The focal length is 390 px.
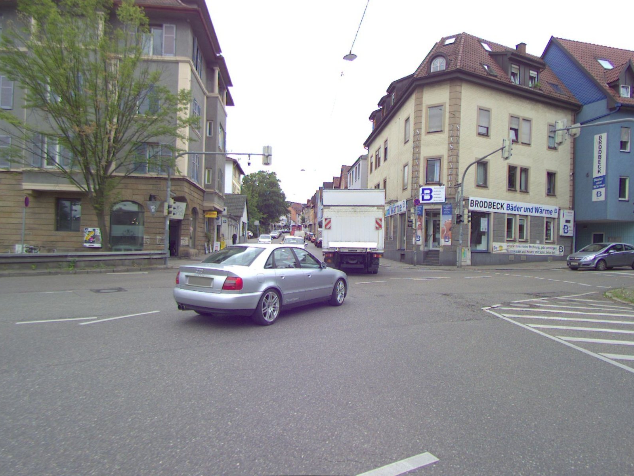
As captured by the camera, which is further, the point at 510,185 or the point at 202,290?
the point at 510,185

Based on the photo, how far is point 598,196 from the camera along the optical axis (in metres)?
27.5

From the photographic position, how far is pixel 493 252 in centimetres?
2593

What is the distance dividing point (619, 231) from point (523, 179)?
852cm

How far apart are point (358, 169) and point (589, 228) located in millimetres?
22242

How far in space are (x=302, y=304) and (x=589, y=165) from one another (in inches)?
1101

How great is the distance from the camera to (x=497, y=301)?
9688mm

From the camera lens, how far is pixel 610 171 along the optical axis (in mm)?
27417

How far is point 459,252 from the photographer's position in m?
24.3

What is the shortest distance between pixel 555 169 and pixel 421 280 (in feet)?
69.5

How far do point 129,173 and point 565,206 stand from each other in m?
29.6

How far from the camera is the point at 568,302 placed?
10.0 metres

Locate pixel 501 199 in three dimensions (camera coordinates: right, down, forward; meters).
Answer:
(12.21, -2.43, 26.19)

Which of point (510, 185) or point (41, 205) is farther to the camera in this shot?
point (510, 185)

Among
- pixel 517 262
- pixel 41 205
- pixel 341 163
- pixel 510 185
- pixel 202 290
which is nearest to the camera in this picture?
pixel 202 290

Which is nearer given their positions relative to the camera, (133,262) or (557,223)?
(133,262)

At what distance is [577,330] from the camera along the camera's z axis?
6783 mm

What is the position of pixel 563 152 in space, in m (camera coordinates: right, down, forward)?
(18.00, -6.02, 28.99)

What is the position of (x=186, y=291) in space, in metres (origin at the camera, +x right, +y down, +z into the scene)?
(-2.01, 0.78, 5.93)

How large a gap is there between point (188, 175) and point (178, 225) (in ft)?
9.56

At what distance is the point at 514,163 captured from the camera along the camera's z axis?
1057 inches

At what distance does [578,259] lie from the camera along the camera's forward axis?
21021 mm

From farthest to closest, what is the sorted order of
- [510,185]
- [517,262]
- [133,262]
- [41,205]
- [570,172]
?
1. [570,172]
2. [510,185]
3. [517,262]
4. [41,205]
5. [133,262]
